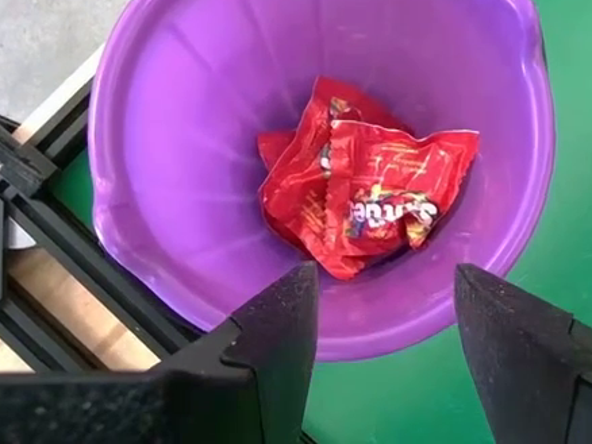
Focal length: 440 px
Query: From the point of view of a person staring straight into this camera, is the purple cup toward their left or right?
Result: left
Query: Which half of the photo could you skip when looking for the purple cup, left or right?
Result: left
